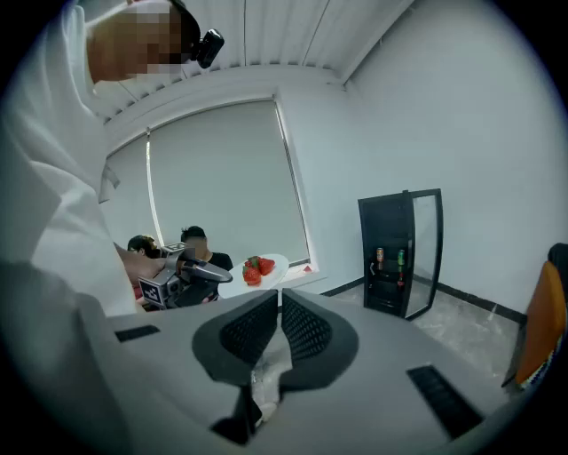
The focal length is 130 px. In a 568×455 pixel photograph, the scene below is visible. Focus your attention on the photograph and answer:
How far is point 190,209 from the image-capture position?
4.389ft

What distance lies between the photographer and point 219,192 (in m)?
1.37

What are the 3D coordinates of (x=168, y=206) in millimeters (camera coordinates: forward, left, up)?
(1297, 1368, 230)

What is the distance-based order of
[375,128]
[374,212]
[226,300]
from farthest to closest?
1. [375,128]
2. [374,212]
3. [226,300]

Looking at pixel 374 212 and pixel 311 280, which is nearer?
pixel 374 212

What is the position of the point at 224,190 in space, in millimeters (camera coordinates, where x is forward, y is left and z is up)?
(1377, 642, 387)

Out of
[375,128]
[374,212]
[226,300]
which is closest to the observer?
[226,300]

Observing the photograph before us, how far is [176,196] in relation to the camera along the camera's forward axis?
4.280ft

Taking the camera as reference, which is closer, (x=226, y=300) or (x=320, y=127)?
(x=226, y=300)

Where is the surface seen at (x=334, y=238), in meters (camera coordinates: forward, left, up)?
(1.378, -0.539, -0.135)

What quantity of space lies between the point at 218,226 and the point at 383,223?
5.327 feet

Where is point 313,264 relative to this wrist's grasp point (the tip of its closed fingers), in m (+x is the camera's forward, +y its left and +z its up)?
(1.373, -0.350, -0.385)

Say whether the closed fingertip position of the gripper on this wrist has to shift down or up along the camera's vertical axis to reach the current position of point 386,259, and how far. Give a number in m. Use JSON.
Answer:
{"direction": "down", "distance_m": 0.265}

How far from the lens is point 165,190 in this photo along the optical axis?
1.28 m

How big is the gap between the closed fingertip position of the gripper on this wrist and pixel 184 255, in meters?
0.26

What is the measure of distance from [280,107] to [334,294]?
89.36 inches

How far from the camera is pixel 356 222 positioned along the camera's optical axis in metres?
1.40

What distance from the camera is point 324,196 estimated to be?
1327mm

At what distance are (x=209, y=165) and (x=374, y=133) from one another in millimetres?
2017

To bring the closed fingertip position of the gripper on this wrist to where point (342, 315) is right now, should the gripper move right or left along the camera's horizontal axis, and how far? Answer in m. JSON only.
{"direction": "right", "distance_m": 0.041}

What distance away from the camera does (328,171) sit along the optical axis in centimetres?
131.4

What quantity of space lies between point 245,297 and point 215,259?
1199 millimetres

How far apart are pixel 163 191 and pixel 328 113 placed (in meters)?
2.19

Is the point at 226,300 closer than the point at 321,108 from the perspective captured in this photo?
Yes

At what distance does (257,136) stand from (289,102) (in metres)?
0.55

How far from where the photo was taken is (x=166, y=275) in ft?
0.64

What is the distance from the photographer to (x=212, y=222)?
1381mm
